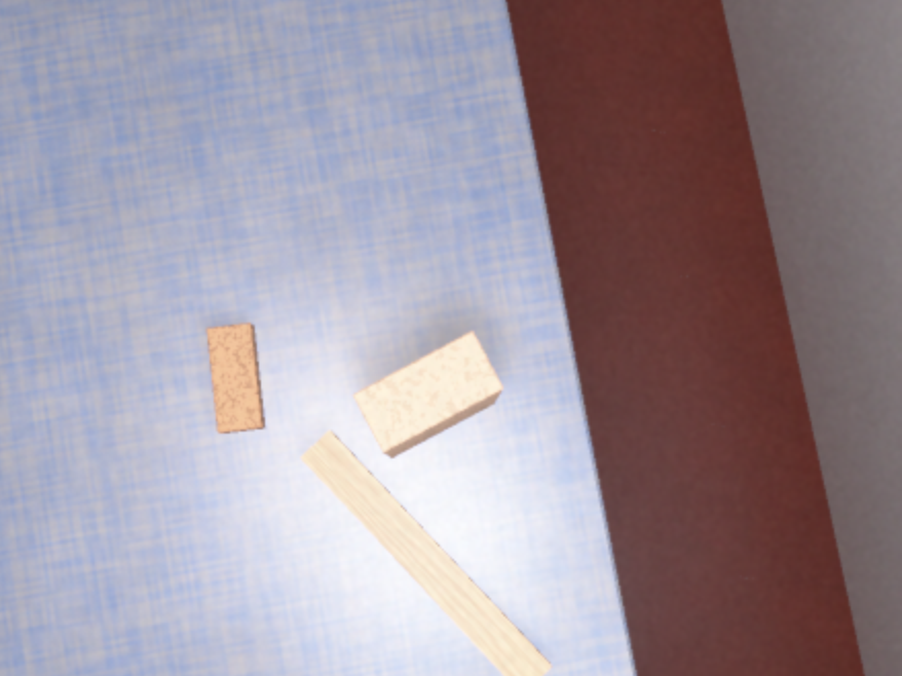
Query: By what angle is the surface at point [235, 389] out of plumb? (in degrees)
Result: Roughly 90°
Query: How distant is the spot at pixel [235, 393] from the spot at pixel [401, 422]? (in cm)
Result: Roughly 14.9cm
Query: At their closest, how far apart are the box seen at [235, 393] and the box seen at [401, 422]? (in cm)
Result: Roughly 5.4cm
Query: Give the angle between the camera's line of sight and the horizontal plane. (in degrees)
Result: Roughly 85°
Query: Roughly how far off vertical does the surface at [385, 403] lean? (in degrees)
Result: Roughly 90°
